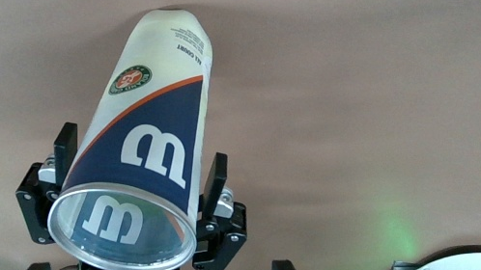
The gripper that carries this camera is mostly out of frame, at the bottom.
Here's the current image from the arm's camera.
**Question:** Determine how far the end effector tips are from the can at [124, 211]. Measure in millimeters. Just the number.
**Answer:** 50

